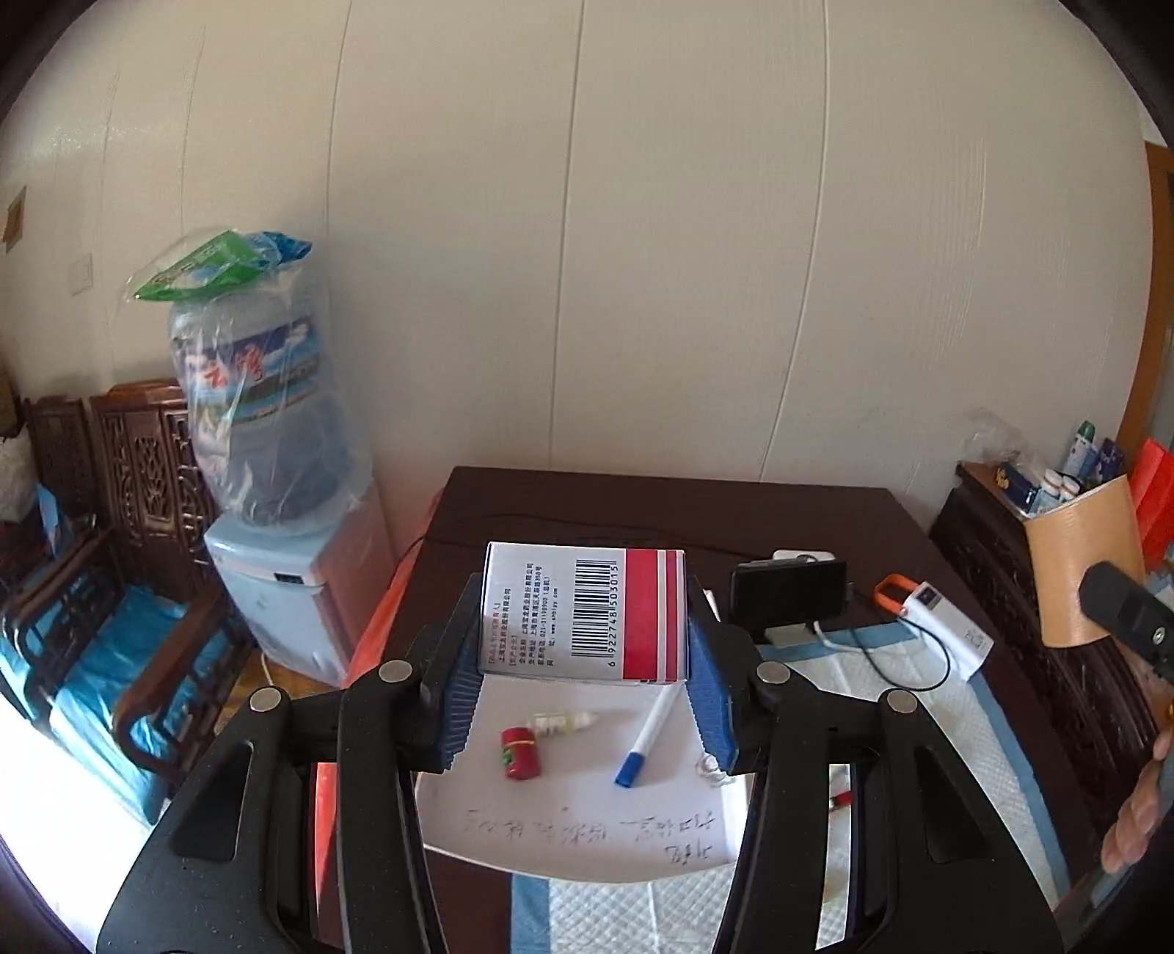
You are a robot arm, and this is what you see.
**Question:** to bring the red-and-white box at pixel (601,614) to the red can at pixel (519,746), closer to camera or farther from camera?
**Answer:** Farther

**Question:** To be placed on the red-and-white box at pixel (601,614), does the white tray at pixel (569,823) have to go down or up in the frame?
**Answer:** Up

**Question:** How must the white tray at pixel (569,823) translate in the camera frame (left/right, up/down, forward/back) to arrive where the marker at pixel (646,740) is?
**Answer:** Right 0.066 meters / up 0.044 meters / forward 0.063 meters

